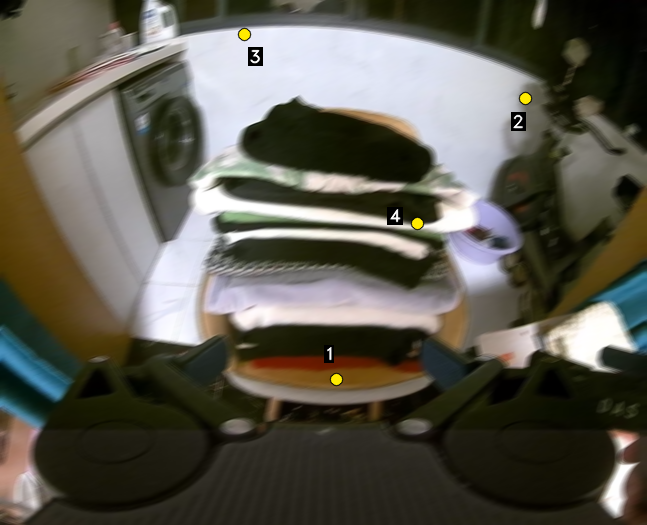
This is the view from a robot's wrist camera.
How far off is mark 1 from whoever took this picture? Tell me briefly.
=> The distance between the lens and mark 1 is 58.9 centimeters.
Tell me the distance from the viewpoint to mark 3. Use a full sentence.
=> Relative to the camera, mark 3 sits at a depth of 127.6 centimeters.
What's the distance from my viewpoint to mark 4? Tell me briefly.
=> The image puts mark 4 at a depth of 46.0 centimeters.
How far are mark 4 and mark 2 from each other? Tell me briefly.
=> From mark 4 to mark 2 it is 175.7 centimeters.
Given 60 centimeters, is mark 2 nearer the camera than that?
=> no
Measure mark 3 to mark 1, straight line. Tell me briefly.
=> distance from mark 3 to mark 1 is roughly 173.2 centimeters
